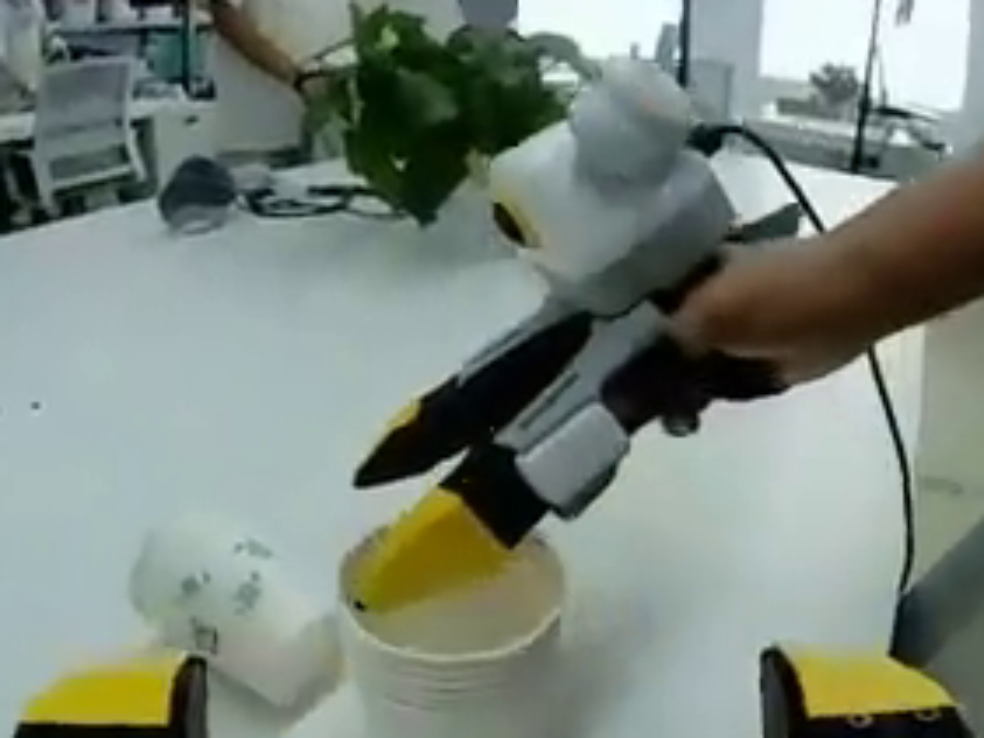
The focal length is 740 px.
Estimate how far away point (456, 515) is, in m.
0.222
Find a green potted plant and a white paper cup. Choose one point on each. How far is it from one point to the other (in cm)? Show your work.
Green potted plant: pixel (418, 106), depth ≈ 79.5 cm
White paper cup: pixel (208, 585), depth ≈ 28.1 cm
Offset across the image ≈ 34.5 cm
Depth offset = 79.5 − 28.1 = 51.4 cm
Total distance = √(offset across the image² + depth offset²) = √(34.5² + 51.4²) = 61.9 cm
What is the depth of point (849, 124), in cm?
352.8
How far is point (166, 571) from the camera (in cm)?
28.6
